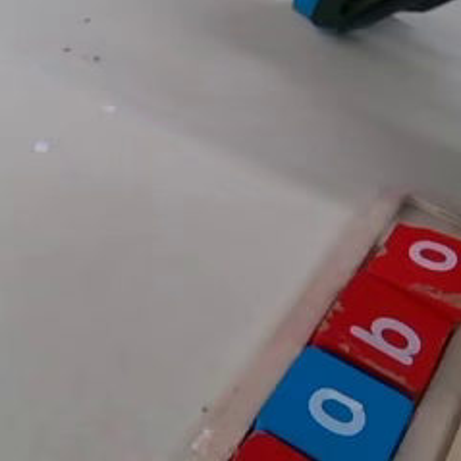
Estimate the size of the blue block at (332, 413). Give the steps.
Physical size: about 3.1 cm
Edges: (280, 382), (394, 450)
Size in the image = sqrt((394 - 280)^2 + (450 - 382)^2) = 133 px
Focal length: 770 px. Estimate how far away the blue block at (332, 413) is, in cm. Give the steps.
Distance from the camera = focal length * physical size / size in the image = 770 * 3.1 / 133 = 17.9 cm
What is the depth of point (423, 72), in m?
0.33
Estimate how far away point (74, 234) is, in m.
0.22
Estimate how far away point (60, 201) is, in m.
0.23
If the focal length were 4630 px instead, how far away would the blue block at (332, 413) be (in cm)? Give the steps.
Distance from the camera = focal length * physical size / size in the image = 4630 * 3.1 / 133 = 107.9 cm
